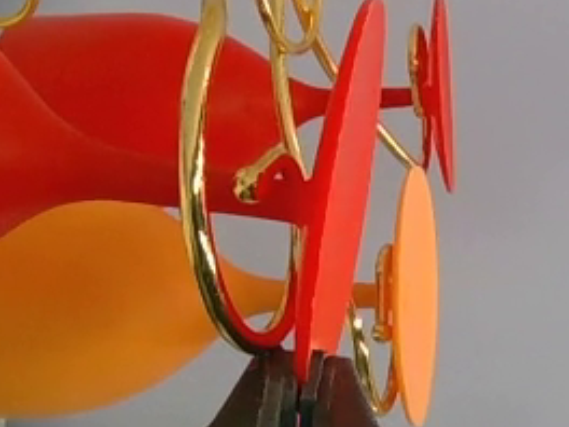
> Figure out whether point 175,315 or point 516,149 is nearer the camera.
(A) point 175,315 (B) point 516,149
A
> distance from camera to point 134,108?
(A) 14 cm (B) 30 cm
B
> camera to point 74,361 distance pls
(A) 16 cm (B) 25 cm (C) 6 cm (D) 10 cm
B
> What is the depth value of point 393,339?
(A) 12 cm (B) 22 cm
B
> Estimate the distance between the camera and point 272,175.
(A) 4 cm (B) 7 cm (C) 14 cm
C
> How much distance separates the camera from point 561,141?
(A) 27 cm (B) 47 cm
B
> What is the distance between point 175,315 and point 516,149, measured point to point?
(A) 54 cm (B) 29 cm
B
